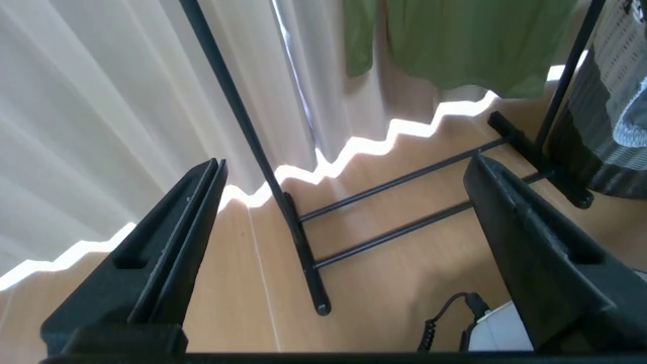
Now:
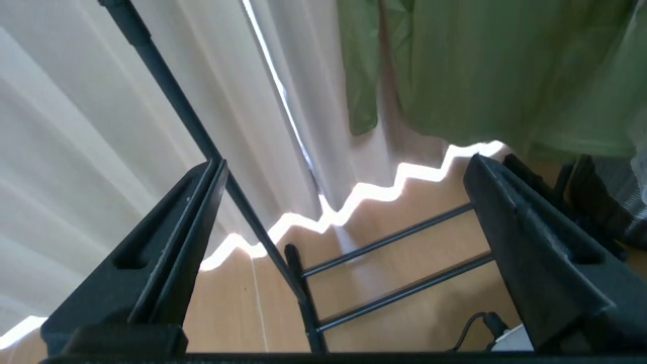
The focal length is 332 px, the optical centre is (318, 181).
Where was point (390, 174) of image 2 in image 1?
[383, 128]
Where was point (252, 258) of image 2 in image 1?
[248, 207]
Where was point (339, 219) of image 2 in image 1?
[333, 171]
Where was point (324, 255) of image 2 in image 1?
[318, 202]
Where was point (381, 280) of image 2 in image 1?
[373, 224]
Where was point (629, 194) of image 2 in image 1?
[601, 140]
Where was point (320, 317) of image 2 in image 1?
[316, 257]
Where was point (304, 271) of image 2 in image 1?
[300, 216]
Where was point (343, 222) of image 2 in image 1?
[336, 174]
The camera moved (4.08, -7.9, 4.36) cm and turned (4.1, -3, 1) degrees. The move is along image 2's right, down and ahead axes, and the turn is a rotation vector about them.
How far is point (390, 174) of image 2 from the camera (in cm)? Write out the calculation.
Same point in image 1: (383, 128)
Lens distortion: small
Without the rotation = (383, 128) rotated by (-4.1, 3, -1) degrees = (400, 150)
Disparity in y = 150 - 174 = -24 px
Pixels from centre = 150 - 181 = -31 px
Depth = (focal length × move down - pixels from centre × move ahead) / disparity = (332 × (-7.9) - (-31) × 4.36) / (-24) = (-2622.8 - (-135.16)) / (-24) = -2487.64 / (-24) = 103.7 cm
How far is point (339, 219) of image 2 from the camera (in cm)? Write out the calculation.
Same point in image 1: (333, 171)
Lens distortion: small
Without the rotation = (333, 171) rotated by (-4.1, 3, -1) degrees = (351, 194)
Disparity in y = 194 - 219 = -25 px
Pixels from centre = 194 - 181 = 13 px
Depth = (focal length × move down - pixels from centre × move ahead) / disparity = (332 × (-7.9) - 13 × 4.36) / (-25) = (-2622.8 - 56.68) / (-25) = -2679.48 / (-25) = 107.2 cm
